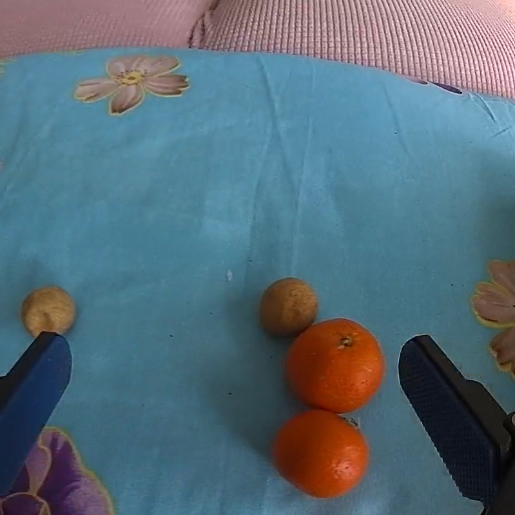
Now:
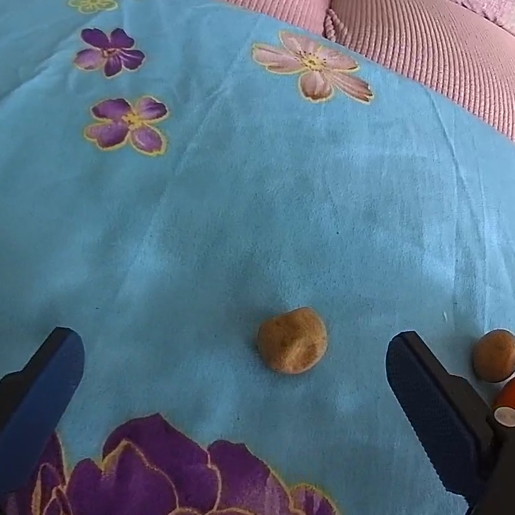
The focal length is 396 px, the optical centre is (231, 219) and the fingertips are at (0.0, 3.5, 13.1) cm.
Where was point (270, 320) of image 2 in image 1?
[24, 299]
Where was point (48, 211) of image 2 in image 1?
out of view
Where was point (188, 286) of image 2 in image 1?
out of view
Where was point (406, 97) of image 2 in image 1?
[229, 72]
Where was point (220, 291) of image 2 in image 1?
[12, 286]
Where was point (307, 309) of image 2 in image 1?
[48, 288]
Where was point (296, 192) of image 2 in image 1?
[79, 199]
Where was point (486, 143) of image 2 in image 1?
[331, 84]
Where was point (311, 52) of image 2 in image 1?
[134, 69]
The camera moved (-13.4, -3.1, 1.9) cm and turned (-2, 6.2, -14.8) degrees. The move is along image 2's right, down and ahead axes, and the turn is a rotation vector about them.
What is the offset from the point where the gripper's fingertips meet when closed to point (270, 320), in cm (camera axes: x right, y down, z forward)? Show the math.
Match in image 1: (24, 299)
Lens distortion: too large to triangulate
Depth ≈ 13.5 cm
Right of the camera = (x − centre x) × depth ÷ focal length = (270 − 231) × 13.5 ÷ 396 = 1.3 cm
Down from the camera = (y − centre y) × depth ÷ focal length = (320 − 219) × 13.5 ÷ 396 = 3.4 cm
From the fingertips = (right, down, depth) − fingertips = (1.3, 3.4, 13.5) − (0.0, 3.5, 13.1) = (1.3, -0.1, 0.4) cm
Would closing now pinch that exact spot? yes
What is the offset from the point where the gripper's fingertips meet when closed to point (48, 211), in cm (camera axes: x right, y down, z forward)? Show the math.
Match in image 1: out of view, so can't triangulate
Depth ≈ 14.7 cm
Right of the camera ≈ -7.4 cm
Down from the camera ≈ -0.3 cm
From the fingertips = (right, down, depth) − fingertips = (-7.4, -0.3, 14.7) − (0.0, 3.5, 13.1) = (-7.4, -3.8, 1.6) cm
Would closing now pinch that exact spot? no
